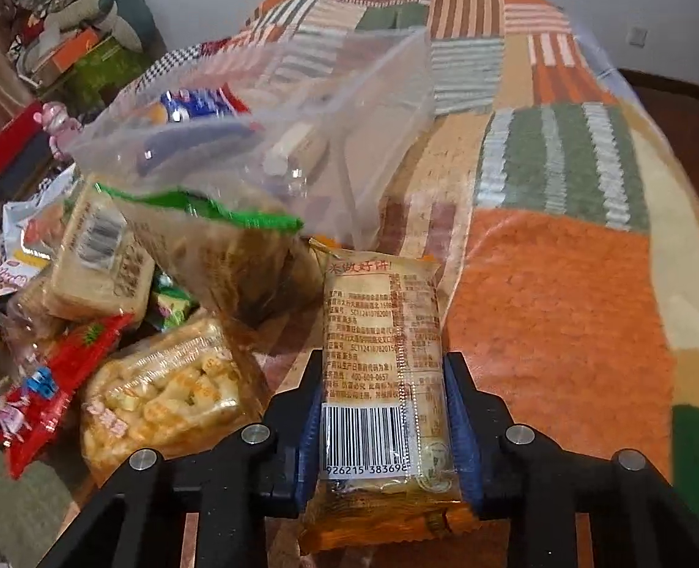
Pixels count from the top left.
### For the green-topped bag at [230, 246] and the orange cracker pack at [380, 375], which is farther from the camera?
The green-topped bag.

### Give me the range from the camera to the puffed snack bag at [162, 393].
About 12.0 centimeters.

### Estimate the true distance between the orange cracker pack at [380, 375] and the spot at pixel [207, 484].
About 5.6 centimeters.

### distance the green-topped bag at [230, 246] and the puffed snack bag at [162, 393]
About 5.8 centimeters.

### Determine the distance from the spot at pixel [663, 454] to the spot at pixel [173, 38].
About 203.1 centimeters.

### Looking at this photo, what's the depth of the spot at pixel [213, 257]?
About 12.8 centimeters.

